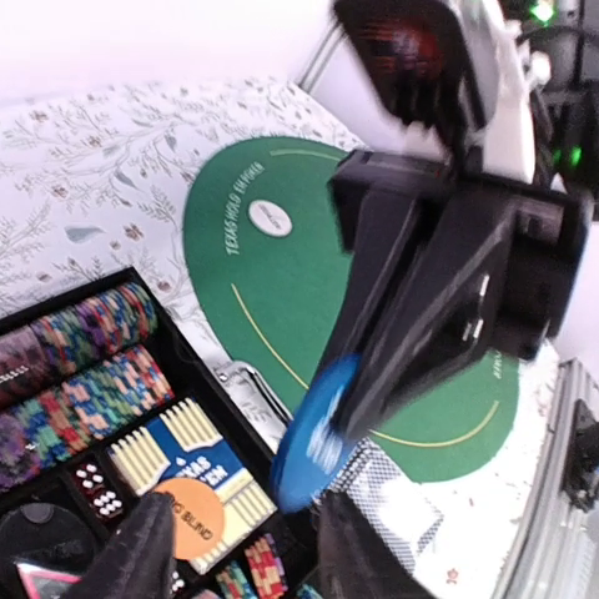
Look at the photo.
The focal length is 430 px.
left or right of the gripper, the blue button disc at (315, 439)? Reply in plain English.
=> Measured against the claw, the blue button disc at (315, 439) lies right.
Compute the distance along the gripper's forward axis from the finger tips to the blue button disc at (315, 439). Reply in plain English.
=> Moving straight along its axis, the tool tip reaches the level of the blue button disc at (315, 439) after 2.0cm.
